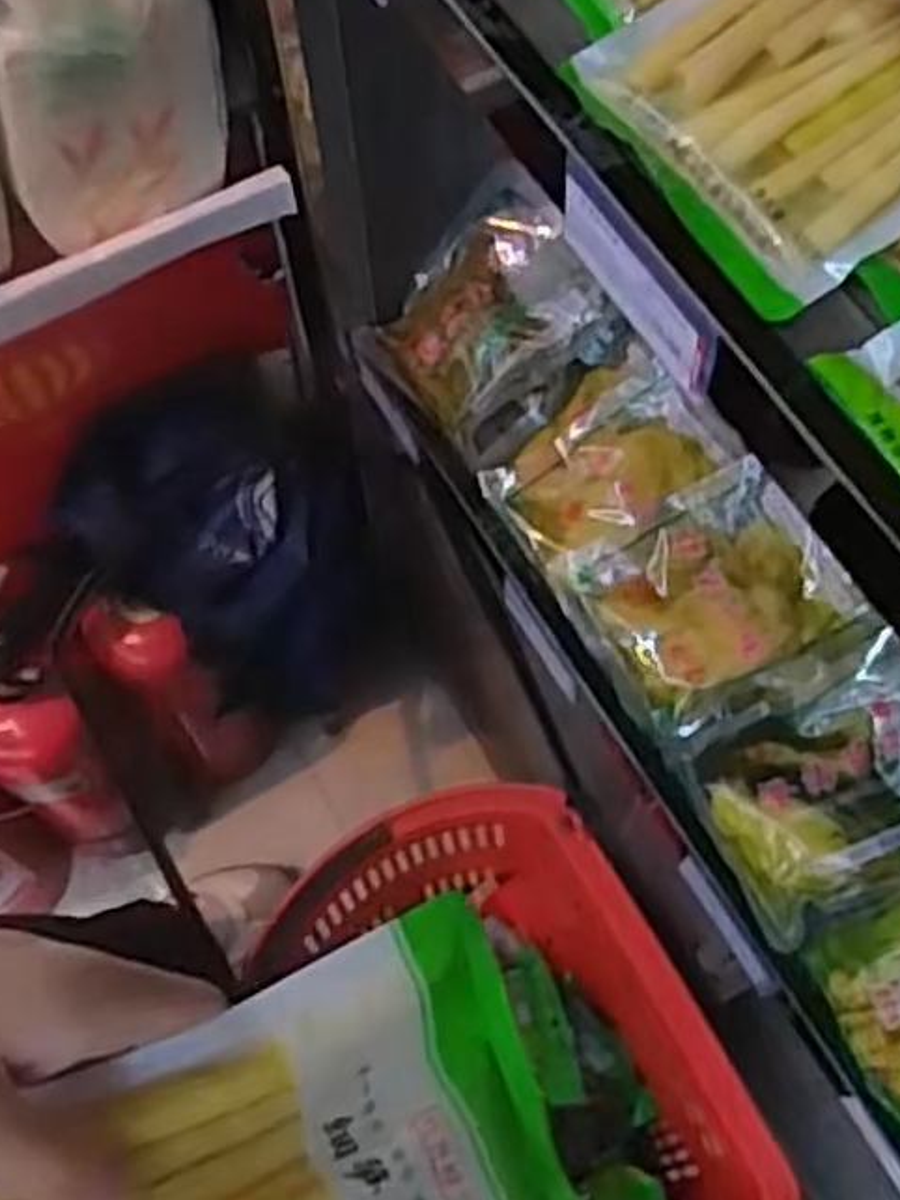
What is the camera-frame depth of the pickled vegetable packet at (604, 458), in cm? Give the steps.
Edges: (521, 535), (684, 397)
Physical size parallel to the image plane ≈ 16.5 cm
Size in the image = √((684 − 521)² + (535 − 397)²) = 214 px
Focal length ≈ 1220 px
Distance from the camera = focal length × physical size ÷ size in the image = 1220 × 16.5 ÷ 214 = 94.1 cm
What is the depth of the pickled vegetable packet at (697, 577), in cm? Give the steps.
Edges: (611, 660), (811, 527)
Physical size parallel to the image plane ≈ 17.6 cm
Size in the image = √((811 − 611)² + (660 − 527)²) = 240 px
Distance from the camera = focal length × physical size ÷ size in the image = 1220 × 17.6 ÷ 240 = 89.5 cm
